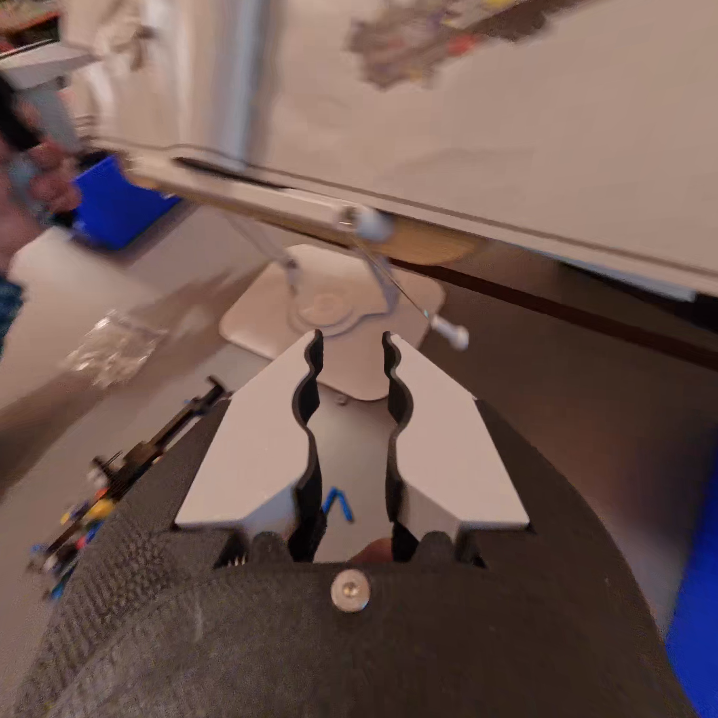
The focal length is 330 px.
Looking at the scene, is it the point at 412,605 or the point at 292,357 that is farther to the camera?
the point at 292,357

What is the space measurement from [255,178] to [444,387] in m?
0.18

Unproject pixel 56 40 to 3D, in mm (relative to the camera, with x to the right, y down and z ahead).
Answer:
(-248, -261, 270)

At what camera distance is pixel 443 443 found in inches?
3.14

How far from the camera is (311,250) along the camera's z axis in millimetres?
430

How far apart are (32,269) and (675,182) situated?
2.430 ft

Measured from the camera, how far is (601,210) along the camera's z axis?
13.6 centimetres

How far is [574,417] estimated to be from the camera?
0.903ft

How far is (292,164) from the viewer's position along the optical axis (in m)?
0.19

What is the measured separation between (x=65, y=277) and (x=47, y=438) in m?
0.28

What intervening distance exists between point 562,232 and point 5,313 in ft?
1.52

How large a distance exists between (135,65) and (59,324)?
346mm

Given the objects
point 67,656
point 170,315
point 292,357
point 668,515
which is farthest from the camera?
point 170,315

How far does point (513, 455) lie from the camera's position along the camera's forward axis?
7.7cm

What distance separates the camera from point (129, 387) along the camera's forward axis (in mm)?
357

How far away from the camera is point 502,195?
0.496 ft

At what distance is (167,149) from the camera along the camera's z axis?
230mm

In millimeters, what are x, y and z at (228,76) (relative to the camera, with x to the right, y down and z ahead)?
(-73, -157, 184)

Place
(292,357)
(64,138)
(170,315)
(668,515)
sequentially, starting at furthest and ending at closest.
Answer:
(170,315) > (64,138) > (668,515) > (292,357)

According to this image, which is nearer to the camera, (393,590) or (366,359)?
(393,590)

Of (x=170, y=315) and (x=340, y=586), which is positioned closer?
(x=340, y=586)

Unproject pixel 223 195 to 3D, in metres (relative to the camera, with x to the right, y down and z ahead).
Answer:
(-0.085, -0.102, 0.204)

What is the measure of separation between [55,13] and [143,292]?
425.5cm
